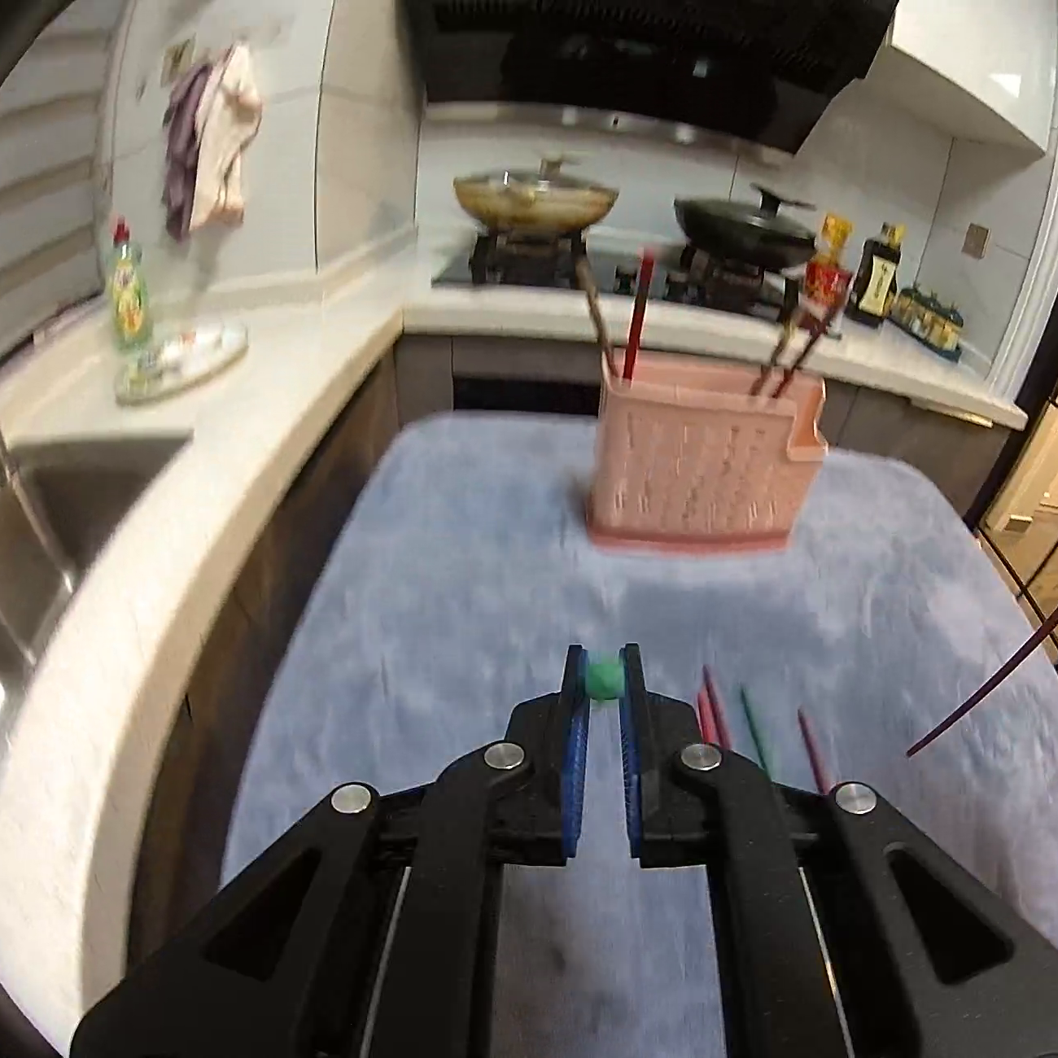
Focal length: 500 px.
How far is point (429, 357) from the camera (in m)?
0.718
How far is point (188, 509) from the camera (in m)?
0.281
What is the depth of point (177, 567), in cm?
24.1
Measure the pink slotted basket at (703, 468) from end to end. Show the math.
Actual size ≈ 15.7 cm
Edge pixels: (700, 552), (718, 363)
Apparent size = √((718 − 700)² + (552 − 363)²) = 190 px
